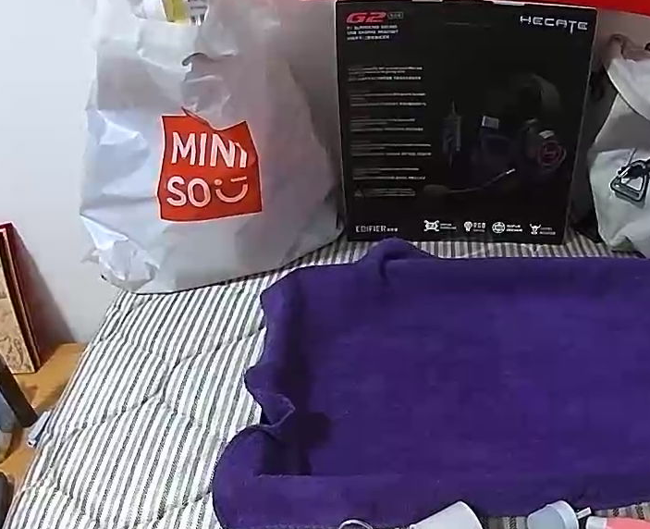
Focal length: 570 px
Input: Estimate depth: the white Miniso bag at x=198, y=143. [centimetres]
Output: About 42.3 centimetres.
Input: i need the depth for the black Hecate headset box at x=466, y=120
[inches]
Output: Looks like 18.0 inches.
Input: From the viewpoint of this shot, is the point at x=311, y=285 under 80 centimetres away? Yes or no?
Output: Yes
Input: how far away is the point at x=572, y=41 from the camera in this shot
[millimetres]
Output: About 401 millimetres from the camera.
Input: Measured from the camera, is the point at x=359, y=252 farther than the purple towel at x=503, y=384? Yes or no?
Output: Yes
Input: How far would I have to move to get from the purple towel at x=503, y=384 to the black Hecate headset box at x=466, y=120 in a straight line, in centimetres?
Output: Somewhere around 22.6 centimetres.
